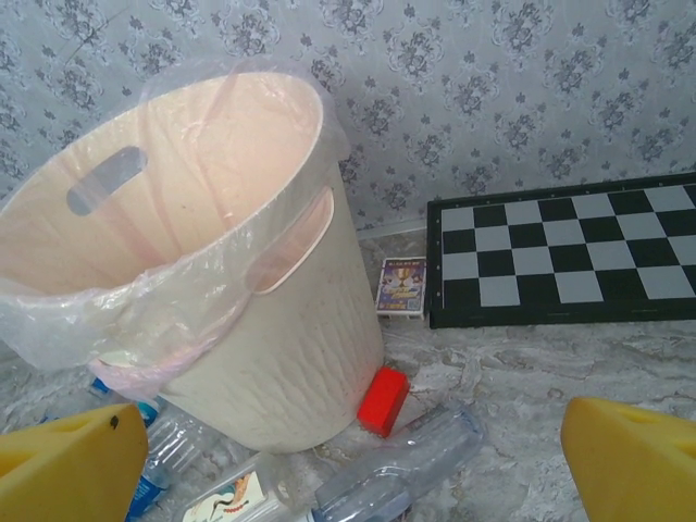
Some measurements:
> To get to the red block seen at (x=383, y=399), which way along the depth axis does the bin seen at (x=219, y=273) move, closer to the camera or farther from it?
farther
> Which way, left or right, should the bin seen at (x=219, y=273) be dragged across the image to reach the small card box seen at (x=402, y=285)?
right
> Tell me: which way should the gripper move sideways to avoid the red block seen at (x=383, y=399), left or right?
left
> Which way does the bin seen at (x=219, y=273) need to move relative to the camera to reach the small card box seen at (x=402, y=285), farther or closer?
farther
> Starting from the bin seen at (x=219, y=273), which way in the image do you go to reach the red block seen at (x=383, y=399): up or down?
down
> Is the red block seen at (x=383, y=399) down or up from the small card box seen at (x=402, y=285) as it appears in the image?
down
